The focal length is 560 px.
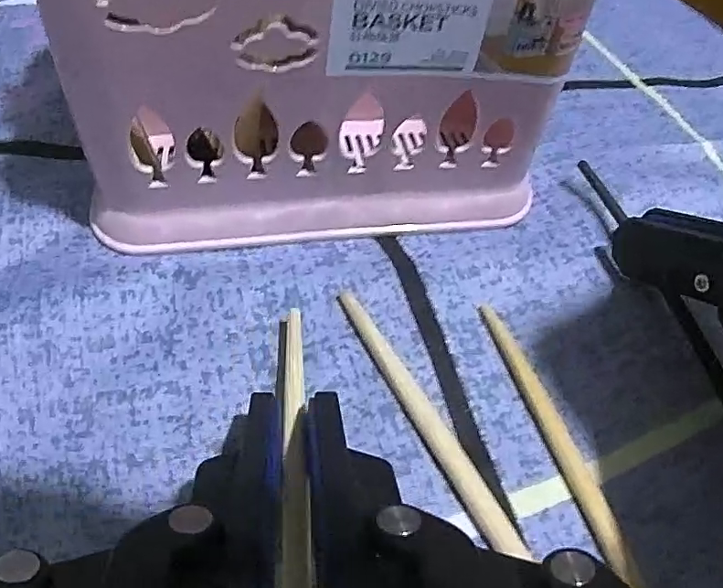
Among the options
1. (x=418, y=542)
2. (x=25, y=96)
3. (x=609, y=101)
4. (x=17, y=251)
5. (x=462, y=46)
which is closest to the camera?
(x=418, y=542)

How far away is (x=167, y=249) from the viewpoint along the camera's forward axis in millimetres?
157

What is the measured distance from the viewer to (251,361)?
14.0 cm

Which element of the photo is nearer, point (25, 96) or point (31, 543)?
point (31, 543)

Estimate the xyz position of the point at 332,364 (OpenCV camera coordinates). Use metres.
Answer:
(-0.007, 0.018, 0.142)

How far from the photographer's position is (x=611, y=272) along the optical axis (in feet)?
0.563

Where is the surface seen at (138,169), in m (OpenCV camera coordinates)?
(-0.059, -0.033, 0.140)

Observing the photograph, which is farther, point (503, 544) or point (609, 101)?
point (609, 101)

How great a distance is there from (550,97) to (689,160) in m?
0.116

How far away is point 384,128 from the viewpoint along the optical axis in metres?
0.145

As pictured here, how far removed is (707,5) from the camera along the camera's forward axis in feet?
4.298

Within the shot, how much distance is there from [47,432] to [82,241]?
0.203ft

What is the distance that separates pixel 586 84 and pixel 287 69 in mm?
178

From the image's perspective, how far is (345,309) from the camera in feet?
0.496

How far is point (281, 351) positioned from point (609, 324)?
0.322 feet

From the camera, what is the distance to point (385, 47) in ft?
0.404

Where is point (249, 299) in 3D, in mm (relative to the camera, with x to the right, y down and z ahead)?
(-30, 2, 150)

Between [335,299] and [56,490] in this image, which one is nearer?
[56,490]

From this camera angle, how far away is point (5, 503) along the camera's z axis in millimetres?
108

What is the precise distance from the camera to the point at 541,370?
14.9cm

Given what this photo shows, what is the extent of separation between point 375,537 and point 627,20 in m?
0.349

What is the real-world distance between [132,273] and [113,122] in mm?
44

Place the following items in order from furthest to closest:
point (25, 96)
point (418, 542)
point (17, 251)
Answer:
point (25, 96) → point (17, 251) → point (418, 542)
